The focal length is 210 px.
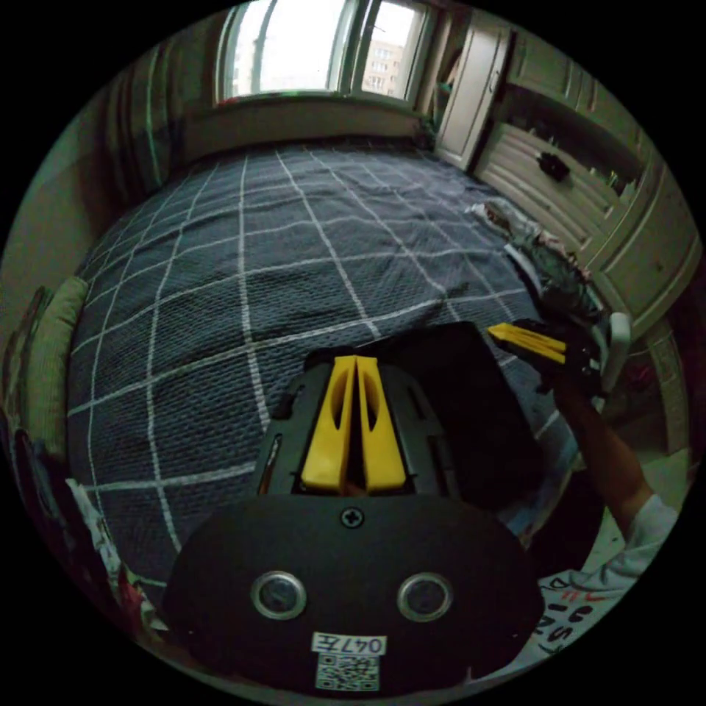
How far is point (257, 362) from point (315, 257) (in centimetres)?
40.1

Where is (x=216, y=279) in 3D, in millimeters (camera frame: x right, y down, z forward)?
(-422, -243, 525)

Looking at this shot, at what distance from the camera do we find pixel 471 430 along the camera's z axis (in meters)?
0.44

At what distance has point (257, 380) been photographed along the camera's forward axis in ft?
1.39

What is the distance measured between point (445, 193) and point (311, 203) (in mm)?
1087

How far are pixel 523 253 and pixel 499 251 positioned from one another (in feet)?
0.46

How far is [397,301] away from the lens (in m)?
0.60

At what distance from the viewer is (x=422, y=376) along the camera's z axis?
1.558ft

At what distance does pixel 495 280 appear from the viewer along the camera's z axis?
30.51 inches

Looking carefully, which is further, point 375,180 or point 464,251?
point 375,180

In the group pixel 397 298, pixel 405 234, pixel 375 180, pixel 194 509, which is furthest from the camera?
pixel 375 180

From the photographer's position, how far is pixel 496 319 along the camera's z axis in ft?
2.17

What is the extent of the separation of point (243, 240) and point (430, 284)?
0.69 m

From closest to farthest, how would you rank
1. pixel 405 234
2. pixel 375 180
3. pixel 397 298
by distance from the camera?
pixel 397 298
pixel 405 234
pixel 375 180

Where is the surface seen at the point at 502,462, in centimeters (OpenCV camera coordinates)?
(38.0, 26.6, 41.5)

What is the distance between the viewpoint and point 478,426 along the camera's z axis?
0.45 metres

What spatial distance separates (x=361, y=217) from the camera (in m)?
0.81

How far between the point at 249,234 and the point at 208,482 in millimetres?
796

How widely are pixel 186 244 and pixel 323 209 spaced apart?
2.009 ft

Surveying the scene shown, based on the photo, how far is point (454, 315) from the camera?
0.62m

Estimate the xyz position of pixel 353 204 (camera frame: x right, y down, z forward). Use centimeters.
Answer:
(-0.7, -77.1, 86.4)

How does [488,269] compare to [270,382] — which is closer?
[270,382]

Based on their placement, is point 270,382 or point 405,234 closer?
point 270,382
